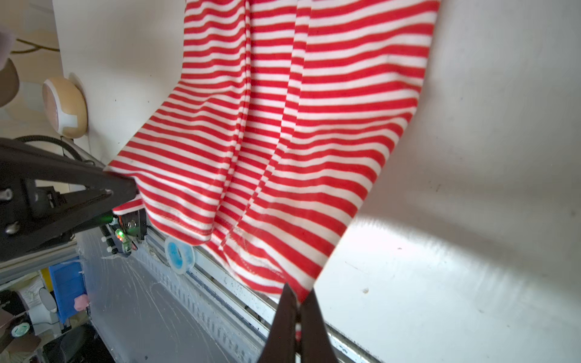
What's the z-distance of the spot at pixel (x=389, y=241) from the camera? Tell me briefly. Maybe 14.0 centimetres.
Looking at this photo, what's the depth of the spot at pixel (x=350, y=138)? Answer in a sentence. I'd say 12.2 centimetres.
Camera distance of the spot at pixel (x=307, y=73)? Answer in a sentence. The depth is 13.8 centimetres.
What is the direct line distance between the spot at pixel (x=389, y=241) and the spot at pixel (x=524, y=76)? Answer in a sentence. They're about 10.5 centimetres apart.
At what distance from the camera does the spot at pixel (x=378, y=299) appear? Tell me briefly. 15.1 centimetres from the camera.
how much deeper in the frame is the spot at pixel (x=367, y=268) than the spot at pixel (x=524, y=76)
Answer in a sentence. Depth difference is 5.6 centimetres.
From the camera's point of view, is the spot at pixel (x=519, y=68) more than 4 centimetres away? yes
